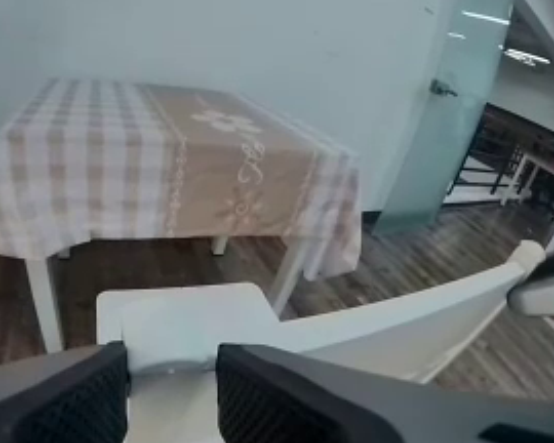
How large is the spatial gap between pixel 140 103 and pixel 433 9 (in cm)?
182.0

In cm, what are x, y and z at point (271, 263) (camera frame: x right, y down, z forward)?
(-2.2, 21.0, 157.8)

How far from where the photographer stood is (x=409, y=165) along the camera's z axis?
6.454 feet

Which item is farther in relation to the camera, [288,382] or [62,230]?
[62,230]

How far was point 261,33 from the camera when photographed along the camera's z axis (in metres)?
1.161

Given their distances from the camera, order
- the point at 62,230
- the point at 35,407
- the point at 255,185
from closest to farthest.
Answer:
the point at 35,407
the point at 62,230
the point at 255,185

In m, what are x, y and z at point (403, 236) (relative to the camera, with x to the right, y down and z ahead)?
(0.907, 0.115, 2.291)

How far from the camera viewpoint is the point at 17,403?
5.4 centimetres

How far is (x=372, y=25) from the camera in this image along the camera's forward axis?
1431mm

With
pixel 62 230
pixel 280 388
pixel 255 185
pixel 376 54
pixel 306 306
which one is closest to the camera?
pixel 280 388

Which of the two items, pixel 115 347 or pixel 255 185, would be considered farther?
pixel 255 185

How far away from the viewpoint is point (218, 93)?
106.1cm

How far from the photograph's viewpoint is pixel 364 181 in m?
1.977

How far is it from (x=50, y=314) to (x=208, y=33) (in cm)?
111.6

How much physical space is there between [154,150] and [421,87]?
1.843m

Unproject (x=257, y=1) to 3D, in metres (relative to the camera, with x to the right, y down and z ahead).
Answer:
(-0.030, -0.873, 1.077)

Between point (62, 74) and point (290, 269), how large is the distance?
102.9cm

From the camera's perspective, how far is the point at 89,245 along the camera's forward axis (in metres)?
1.207

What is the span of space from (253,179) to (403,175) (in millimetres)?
1576

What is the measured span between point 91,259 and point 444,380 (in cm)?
162.0

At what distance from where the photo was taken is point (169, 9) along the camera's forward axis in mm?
919

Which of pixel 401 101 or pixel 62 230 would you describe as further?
pixel 401 101

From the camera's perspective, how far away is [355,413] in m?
0.075
